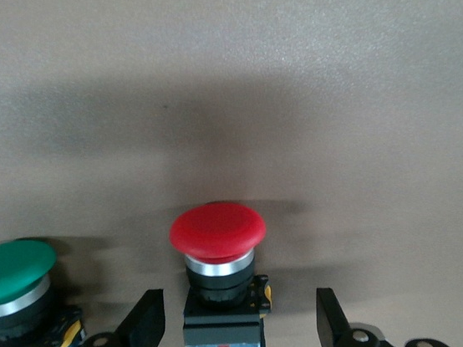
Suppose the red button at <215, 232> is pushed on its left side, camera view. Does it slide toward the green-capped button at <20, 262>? No
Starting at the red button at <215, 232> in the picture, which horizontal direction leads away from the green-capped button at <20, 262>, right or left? Right
